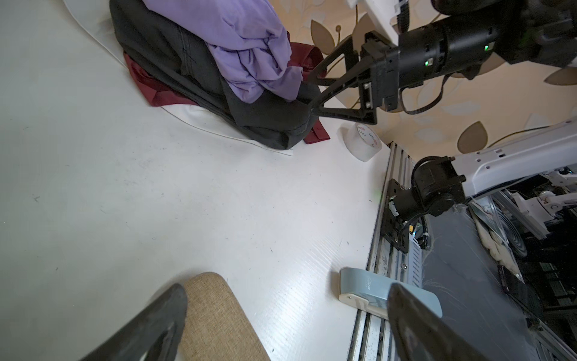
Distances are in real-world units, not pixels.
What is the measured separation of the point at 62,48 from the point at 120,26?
8.6 cm

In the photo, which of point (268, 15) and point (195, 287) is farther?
point (268, 15)

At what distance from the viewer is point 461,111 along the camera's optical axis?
0.593 metres

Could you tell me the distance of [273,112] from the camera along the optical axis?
37.8 centimetres

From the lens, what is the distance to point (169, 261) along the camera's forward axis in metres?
0.230

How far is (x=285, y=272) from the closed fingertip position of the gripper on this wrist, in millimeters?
208

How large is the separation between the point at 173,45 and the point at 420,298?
0.504 metres

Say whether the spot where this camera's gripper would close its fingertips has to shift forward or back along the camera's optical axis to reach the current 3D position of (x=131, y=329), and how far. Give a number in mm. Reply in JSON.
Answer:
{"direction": "back", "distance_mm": 28}

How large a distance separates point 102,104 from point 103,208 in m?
0.152

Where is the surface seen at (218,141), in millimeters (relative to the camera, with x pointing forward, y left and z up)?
(349, 121, 62)

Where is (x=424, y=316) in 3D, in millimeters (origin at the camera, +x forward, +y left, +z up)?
(72, -49, -46)

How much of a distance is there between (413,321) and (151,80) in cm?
42.4

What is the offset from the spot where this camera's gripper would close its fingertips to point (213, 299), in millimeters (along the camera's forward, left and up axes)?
(108, 74, -62)

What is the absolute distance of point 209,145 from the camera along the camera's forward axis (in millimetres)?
336

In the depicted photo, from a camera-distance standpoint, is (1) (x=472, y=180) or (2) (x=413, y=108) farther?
(2) (x=413, y=108)

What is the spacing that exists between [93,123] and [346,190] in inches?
17.31

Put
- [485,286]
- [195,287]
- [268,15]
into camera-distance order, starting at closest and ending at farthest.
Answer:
[195,287]
[268,15]
[485,286]

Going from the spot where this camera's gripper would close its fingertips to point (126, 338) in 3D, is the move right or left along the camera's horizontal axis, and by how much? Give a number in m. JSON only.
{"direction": "left", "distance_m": 0.050}

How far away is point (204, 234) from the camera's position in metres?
0.262

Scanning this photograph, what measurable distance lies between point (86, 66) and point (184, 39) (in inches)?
5.95

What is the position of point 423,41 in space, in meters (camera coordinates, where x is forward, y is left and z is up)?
(0.230, -0.155, 0.148)

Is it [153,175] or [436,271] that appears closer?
[153,175]

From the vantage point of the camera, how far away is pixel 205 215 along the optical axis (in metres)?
0.275

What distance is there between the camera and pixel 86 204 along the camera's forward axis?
0.721 feet

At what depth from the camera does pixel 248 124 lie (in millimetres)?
363

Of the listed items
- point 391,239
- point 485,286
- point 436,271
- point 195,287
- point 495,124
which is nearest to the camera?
point 195,287

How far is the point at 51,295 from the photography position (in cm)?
17.7
